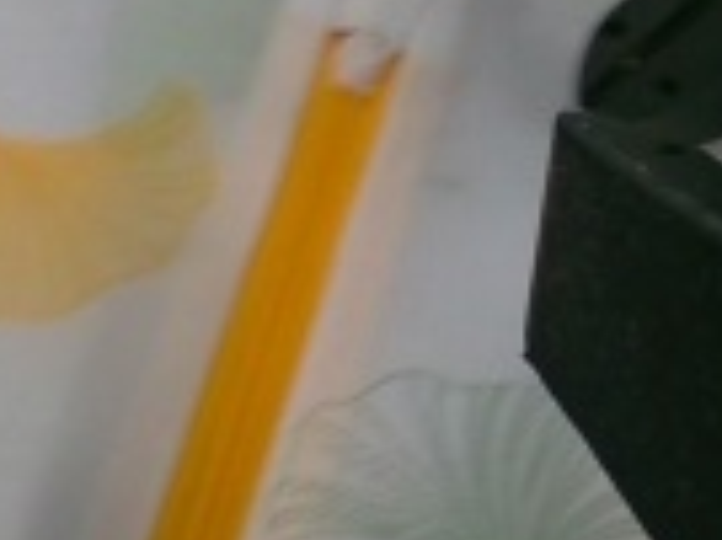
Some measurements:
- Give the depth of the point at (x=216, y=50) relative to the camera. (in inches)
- 7 inches, roughly.
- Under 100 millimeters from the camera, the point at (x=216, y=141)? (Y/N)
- N
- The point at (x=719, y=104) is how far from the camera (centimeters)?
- The depth is 17 centimeters.
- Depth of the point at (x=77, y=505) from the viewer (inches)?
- Estimated at 6 inches.
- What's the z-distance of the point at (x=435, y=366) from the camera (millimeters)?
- The point at (x=435, y=366) sits about 167 millimeters away.
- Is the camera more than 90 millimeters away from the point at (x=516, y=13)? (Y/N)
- Y
